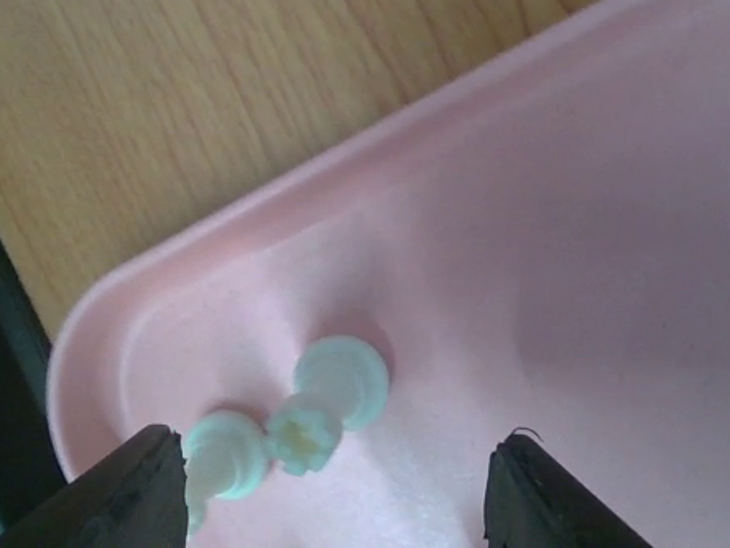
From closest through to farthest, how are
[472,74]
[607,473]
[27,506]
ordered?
[472,74] < [607,473] < [27,506]

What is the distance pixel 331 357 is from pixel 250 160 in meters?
0.040

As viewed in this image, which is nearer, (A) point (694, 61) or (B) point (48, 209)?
(A) point (694, 61)

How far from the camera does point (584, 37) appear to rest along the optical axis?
0.296 ft

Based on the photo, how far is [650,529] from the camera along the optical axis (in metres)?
0.115

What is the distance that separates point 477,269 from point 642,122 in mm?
35

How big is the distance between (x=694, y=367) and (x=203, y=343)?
0.290 feet

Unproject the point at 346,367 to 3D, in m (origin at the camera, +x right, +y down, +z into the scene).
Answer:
(-0.004, 0.017, 0.118)

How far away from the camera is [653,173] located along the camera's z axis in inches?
4.00

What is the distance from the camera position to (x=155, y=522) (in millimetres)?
81

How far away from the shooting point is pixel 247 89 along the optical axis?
0.118 m

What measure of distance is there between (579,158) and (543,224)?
0.012 metres

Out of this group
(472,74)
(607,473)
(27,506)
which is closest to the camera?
(472,74)

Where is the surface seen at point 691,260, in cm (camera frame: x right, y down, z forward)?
(5.1, -0.2, 10.3)

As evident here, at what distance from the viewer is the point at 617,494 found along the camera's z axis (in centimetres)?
11.5

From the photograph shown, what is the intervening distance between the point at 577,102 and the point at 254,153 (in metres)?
0.058

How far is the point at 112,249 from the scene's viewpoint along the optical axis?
132 mm

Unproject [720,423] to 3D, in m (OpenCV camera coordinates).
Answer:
(0.058, 0.024, 0.108)

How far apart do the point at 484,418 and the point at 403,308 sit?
24mm

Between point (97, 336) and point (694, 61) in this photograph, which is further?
point (97, 336)

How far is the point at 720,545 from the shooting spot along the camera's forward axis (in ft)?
0.368

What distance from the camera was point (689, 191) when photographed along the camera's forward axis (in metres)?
0.101
